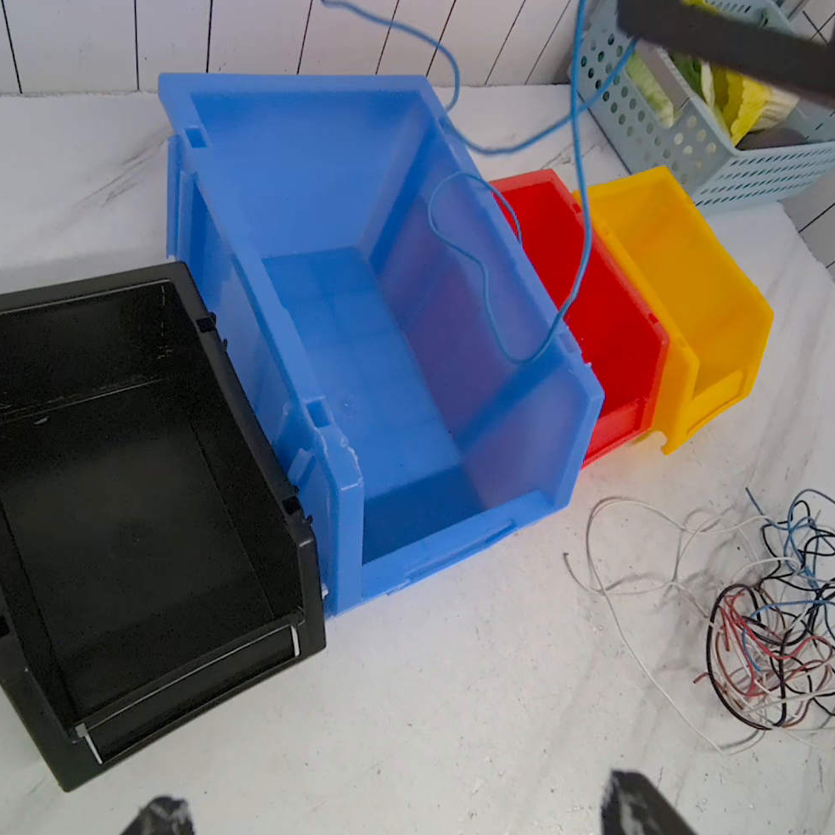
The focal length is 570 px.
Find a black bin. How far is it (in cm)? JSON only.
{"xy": [103, 542], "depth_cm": 28.4}
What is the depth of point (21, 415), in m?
0.29
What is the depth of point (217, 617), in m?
0.29
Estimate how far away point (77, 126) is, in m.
0.37
